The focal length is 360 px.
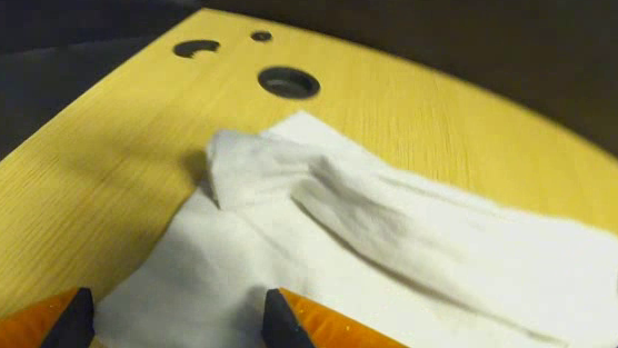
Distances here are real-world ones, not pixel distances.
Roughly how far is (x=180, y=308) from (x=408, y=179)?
148 millimetres

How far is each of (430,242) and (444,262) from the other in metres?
0.014

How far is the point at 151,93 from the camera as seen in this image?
23.8cm

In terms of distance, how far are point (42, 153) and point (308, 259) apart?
166 millimetres

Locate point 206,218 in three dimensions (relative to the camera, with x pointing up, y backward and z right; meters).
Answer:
(-0.025, -0.164, -0.048)

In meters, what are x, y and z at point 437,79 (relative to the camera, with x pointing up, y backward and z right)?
(0.111, -0.369, 0.151)

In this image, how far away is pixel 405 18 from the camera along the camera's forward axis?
324mm

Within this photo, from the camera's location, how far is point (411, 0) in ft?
0.993

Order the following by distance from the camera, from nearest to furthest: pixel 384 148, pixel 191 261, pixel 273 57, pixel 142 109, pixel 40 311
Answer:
pixel 40 311 < pixel 191 261 < pixel 142 109 < pixel 384 148 < pixel 273 57

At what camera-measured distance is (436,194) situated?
203 millimetres

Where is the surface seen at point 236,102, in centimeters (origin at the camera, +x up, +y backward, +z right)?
(5.9, -25.2, -5.2)

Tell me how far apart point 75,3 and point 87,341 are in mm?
402

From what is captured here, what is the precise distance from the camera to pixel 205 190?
0.178m

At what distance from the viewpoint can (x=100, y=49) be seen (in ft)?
1.190

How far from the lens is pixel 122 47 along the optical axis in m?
0.374

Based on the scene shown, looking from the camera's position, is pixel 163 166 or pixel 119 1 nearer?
pixel 163 166

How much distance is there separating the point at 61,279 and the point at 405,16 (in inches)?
14.63

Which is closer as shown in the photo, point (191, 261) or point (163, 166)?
point (191, 261)

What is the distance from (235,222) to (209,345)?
6.7 centimetres

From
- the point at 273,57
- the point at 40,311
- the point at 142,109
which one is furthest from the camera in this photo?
the point at 273,57

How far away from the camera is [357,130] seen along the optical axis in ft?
0.861

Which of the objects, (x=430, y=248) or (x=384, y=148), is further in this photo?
(x=384, y=148)

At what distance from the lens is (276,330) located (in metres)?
0.124
